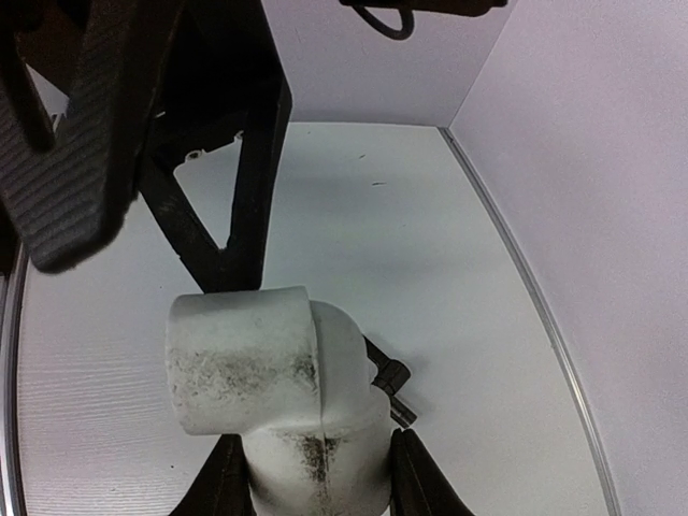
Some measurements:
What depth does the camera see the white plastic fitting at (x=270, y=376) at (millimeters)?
about 69 millimeters
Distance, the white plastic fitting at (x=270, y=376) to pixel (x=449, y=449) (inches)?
about 15.3 inches
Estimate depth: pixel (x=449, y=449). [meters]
about 0.373 meters
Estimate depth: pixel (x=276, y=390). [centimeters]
about 6.9 centimeters
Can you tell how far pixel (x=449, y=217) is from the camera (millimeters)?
about 569 millimeters
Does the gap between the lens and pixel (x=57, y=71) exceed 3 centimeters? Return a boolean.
true
